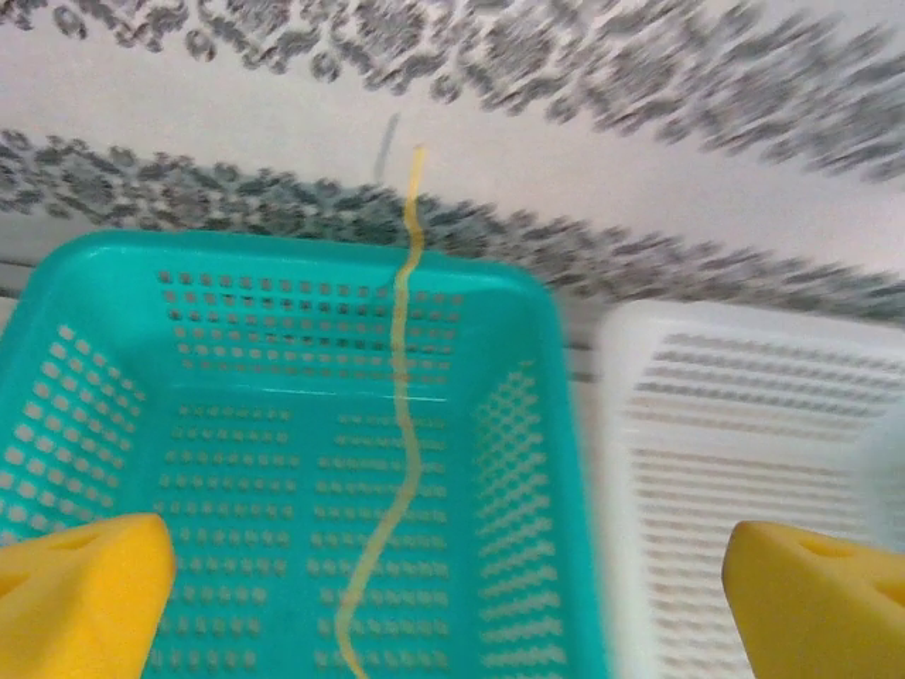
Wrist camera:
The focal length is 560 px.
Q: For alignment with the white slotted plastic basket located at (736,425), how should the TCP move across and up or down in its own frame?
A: right 194 millimeters; down 140 millimeters
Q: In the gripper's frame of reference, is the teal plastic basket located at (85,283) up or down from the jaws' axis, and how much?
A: down 22 millimeters
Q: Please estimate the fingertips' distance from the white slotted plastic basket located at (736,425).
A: 340 millimeters
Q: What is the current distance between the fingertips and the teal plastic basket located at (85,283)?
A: 265 millimeters
